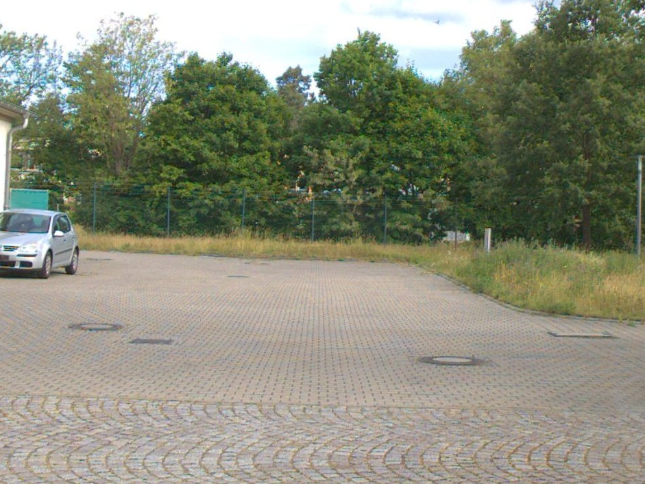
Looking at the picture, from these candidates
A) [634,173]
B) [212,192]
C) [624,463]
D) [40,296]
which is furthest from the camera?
[212,192]

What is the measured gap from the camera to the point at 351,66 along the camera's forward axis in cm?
5913

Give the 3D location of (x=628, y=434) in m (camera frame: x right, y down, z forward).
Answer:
(2.26, 1.35, 8.19)

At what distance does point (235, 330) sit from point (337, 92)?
44.2 m

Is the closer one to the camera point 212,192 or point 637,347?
point 637,347

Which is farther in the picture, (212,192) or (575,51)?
(212,192)

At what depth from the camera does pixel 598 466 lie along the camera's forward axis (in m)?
6.94

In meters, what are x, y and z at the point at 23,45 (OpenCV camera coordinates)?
(-16.63, -10.41, 61.55)

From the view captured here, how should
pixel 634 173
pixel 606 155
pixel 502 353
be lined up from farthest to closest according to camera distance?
pixel 606 155
pixel 634 173
pixel 502 353

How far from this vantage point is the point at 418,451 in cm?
731

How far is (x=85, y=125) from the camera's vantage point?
2428 inches

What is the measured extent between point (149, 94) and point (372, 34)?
12.6 metres

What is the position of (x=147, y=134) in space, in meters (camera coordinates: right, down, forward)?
(-9.00, -5.33, 57.11)

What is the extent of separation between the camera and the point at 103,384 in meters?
10.2

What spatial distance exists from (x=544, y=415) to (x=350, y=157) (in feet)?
162

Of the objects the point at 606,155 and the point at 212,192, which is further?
the point at 212,192

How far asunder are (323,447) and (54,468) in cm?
180

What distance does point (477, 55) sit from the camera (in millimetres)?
58361

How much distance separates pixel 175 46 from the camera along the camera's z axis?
60520 mm

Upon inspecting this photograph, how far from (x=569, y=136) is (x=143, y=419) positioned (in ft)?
118

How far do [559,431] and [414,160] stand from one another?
50.0 meters

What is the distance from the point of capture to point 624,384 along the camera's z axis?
1083 cm

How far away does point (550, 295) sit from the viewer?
1956 cm
